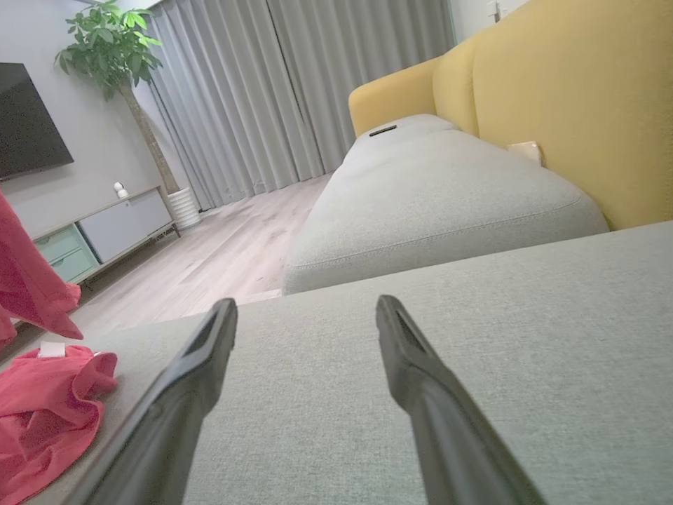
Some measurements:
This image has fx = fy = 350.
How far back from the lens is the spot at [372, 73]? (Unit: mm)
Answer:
The camera is separated from the spot at [372, 73] by 3404 millimeters.
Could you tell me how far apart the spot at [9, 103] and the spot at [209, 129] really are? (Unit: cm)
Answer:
distance from the spot at [9, 103] to the spot at [209, 129] is roughly 185.3 centimeters
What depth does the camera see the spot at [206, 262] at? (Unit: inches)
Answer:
The camera sees the spot at [206, 262] at a depth of 81.6 inches.
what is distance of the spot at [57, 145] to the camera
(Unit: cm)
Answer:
Seen from the camera, the spot at [57, 145] lies at a depth of 237.5 centimeters.
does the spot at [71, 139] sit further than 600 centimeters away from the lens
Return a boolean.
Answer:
False
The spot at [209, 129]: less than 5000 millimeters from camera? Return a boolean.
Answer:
True
